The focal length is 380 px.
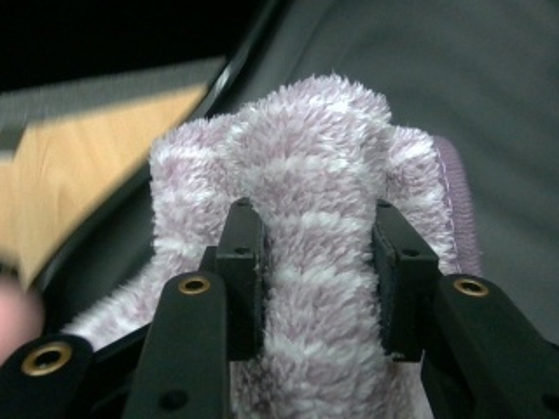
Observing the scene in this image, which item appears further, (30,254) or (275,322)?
(30,254)

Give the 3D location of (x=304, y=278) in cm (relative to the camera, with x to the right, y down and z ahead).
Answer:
(0.6, 1.5, 8.6)

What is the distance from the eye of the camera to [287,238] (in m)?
0.091

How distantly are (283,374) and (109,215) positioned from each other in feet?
0.387

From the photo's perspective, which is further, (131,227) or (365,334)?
(131,227)

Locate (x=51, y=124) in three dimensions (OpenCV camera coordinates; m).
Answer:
(-0.234, -0.087, 0.382)

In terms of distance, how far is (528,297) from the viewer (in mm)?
304

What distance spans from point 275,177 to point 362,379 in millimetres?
50

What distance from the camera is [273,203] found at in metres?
0.095

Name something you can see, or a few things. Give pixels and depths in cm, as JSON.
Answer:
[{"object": "cloth", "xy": [313, 175], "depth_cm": 9.3}]

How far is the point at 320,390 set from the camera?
79 mm

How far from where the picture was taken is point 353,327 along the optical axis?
0.267ft

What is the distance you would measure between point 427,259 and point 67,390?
65mm

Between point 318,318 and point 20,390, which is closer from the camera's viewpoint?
point 20,390

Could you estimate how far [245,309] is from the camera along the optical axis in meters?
0.077

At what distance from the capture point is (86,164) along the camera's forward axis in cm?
35.4

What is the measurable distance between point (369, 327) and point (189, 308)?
1.57 inches

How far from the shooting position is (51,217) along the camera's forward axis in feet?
1.033
